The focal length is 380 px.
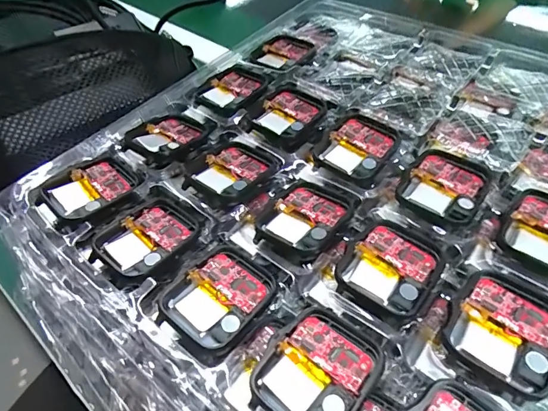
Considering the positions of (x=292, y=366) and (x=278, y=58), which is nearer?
(x=292, y=366)

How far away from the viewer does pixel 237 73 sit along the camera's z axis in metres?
0.267

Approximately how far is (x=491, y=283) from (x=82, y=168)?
8.22 inches

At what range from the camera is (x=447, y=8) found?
128.5 cm

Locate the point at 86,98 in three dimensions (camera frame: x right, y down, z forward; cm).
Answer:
(-15.1, -8.6, 30.7)

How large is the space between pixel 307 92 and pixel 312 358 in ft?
0.562

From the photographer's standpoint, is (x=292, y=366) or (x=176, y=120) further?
(x=176, y=120)

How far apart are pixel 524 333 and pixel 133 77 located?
0.330 meters

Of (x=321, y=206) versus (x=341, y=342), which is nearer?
(x=341, y=342)

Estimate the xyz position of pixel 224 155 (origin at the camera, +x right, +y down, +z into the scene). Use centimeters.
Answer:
(-2.8, -2.8, 21.7)

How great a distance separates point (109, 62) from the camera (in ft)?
1.034

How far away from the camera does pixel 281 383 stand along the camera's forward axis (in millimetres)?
138

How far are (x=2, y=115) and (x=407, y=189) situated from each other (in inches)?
13.26

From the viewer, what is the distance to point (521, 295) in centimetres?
15.4

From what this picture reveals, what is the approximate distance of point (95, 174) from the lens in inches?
8.31

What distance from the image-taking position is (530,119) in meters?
0.240

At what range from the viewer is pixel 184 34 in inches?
19.49

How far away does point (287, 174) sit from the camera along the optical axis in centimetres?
21.0

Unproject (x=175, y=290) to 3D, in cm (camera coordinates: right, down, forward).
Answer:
(-4.2, 3.6, 16.3)

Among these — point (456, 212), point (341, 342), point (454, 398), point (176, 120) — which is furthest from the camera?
point (176, 120)

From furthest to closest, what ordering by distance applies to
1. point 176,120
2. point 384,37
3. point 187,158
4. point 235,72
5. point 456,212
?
point 384,37
point 235,72
point 176,120
point 187,158
point 456,212

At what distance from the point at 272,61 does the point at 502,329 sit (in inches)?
8.75

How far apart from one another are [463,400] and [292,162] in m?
0.138
